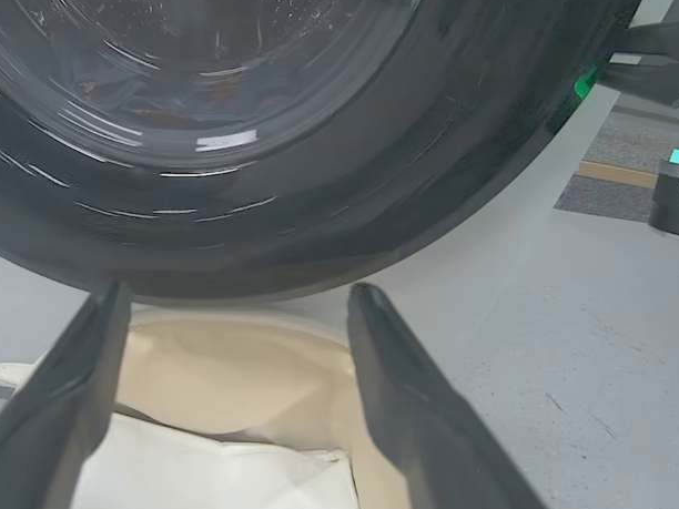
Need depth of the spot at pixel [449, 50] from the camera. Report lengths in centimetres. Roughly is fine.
35 cm
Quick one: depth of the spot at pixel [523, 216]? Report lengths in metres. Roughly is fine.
0.46 m
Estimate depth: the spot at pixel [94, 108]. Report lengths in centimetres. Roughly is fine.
40 cm
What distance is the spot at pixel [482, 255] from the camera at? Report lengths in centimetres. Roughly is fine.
48 cm
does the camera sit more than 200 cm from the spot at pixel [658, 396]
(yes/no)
No
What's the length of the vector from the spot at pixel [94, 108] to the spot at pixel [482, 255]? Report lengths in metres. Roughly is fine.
0.34 m
